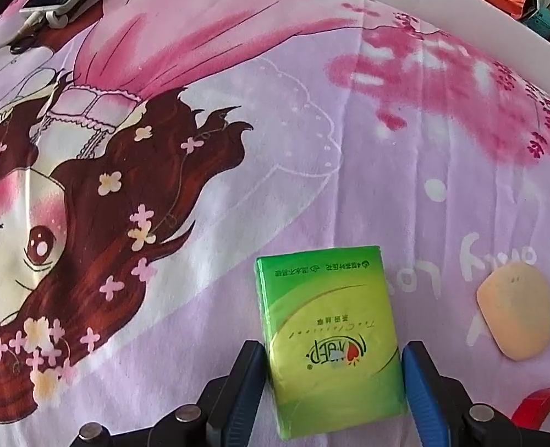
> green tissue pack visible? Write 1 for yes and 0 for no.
1
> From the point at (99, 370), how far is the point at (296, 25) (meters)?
0.235
